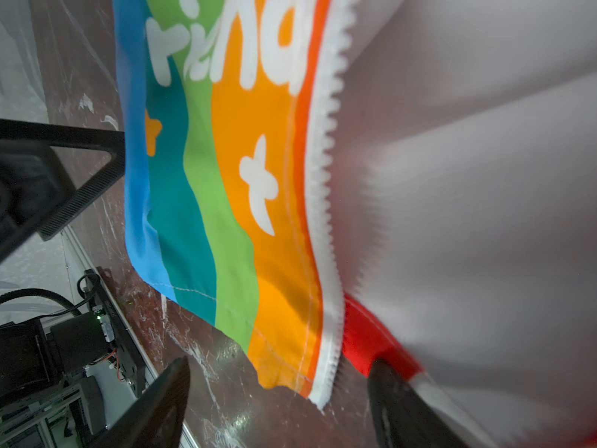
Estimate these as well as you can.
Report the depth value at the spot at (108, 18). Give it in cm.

17.9 centimetres

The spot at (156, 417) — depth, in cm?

6.5 centimetres

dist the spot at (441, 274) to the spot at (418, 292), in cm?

0.9 centimetres

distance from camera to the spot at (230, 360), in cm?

16.5 centimetres

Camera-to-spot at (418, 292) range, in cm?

8.4 centimetres

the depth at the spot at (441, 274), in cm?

7.9 centimetres

